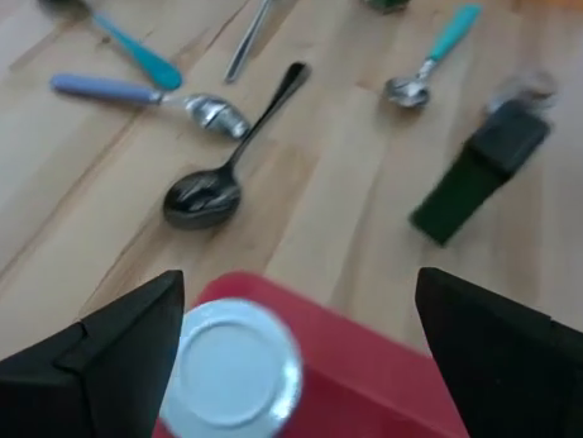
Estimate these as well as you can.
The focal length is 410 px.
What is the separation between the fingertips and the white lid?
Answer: I'd put it at 35 millimeters.
